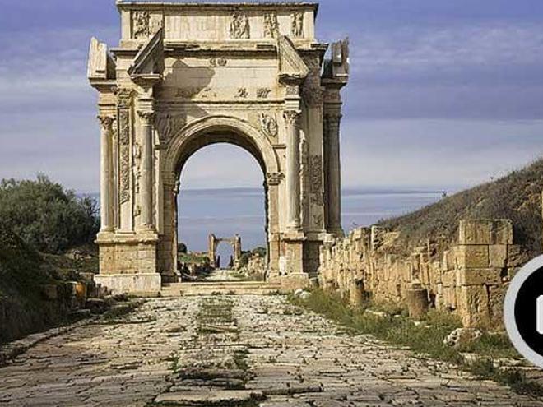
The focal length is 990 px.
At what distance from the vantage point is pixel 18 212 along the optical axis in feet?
160

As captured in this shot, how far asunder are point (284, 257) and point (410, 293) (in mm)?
17743

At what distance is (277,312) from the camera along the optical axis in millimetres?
20562

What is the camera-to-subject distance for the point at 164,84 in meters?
33.8

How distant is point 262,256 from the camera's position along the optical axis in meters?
55.8

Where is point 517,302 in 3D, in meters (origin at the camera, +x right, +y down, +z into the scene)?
(0.78, 0.31, 3.11)

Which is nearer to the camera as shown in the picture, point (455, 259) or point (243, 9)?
point (455, 259)

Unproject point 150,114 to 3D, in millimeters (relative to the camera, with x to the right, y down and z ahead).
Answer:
(-4089, -2994, 33271)

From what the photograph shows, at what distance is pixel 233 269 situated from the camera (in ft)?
222

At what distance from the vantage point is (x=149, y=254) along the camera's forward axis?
33.0 metres

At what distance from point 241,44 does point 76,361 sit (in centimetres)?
2369

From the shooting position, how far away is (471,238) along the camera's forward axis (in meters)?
12.3

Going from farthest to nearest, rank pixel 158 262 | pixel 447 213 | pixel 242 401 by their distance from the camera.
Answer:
pixel 158 262
pixel 447 213
pixel 242 401

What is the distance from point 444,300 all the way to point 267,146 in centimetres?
2058

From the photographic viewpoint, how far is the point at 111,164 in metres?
34.6

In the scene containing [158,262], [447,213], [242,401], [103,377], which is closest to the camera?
[242,401]

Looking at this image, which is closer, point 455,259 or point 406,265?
point 455,259

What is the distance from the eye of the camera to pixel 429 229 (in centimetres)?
1780

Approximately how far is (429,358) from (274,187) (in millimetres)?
23067

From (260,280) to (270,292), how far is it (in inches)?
256

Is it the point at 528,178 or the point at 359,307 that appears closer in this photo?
the point at 528,178

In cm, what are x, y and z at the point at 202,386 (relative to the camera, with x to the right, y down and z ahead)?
(-58, 155, 838)

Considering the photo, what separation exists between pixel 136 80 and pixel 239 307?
12.7 meters
